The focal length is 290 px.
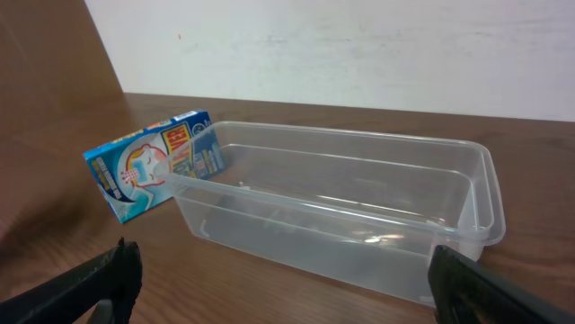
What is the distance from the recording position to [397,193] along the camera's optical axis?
33.8 centimetres

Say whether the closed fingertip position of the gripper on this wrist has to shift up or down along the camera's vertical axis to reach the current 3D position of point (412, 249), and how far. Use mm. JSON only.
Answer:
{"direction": "down", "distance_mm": 31}

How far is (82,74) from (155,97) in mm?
236

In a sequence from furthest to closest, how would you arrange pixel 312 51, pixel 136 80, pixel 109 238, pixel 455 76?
pixel 136 80 > pixel 312 51 > pixel 455 76 > pixel 109 238

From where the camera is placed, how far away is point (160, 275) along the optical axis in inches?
12.36

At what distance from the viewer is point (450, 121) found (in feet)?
1.761

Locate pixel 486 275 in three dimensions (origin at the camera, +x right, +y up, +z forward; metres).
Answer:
(0.052, -0.030, 0.075)

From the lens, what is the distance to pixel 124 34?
861 mm

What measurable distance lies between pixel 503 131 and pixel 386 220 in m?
0.415

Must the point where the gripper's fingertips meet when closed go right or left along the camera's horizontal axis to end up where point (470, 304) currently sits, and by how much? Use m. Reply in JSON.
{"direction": "right", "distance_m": 0.049}

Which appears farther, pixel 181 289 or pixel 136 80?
pixel 136 80

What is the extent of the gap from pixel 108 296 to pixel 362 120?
56.0 cm

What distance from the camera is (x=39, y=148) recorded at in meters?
0.685

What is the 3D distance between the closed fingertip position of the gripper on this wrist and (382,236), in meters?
0.146

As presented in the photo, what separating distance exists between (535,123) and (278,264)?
502 millimetres

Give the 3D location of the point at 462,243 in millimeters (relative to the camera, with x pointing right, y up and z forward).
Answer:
(119, -55, 193)

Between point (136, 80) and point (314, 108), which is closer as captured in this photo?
point (314, 108)

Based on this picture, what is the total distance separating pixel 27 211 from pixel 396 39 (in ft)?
2.286

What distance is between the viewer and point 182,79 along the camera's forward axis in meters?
0.851

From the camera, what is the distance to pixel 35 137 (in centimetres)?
75.2

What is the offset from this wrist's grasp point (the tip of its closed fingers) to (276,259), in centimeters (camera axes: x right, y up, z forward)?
(-0.9, -6.9, 21.1)

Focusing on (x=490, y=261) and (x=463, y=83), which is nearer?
(x=490, y=261)

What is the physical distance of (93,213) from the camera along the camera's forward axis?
16.77 inches

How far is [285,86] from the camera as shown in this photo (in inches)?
27.83

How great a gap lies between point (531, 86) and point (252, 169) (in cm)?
48.9

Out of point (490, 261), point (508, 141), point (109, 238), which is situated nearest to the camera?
point (490, 261)

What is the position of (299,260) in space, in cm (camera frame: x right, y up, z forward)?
(1.5, -9.8, 28.8)
